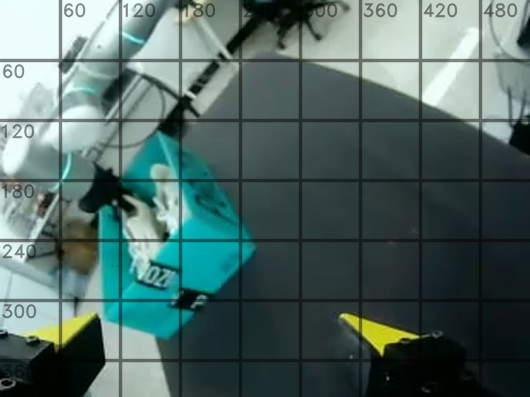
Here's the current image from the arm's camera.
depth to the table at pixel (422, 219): 41.1 centimetres
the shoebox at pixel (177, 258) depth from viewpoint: 52.3 centimetres
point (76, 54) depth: 220.4 centimetres
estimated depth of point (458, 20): 141.5 centimetres
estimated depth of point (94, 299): 270.8 centimetres
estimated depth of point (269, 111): 78.4 centimetres
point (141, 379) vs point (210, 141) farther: point (141, 379)
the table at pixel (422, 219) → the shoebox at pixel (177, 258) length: 38.7 centimetres
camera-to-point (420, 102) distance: 49.3 centimetres
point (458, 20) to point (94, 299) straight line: 360.5 centimetres
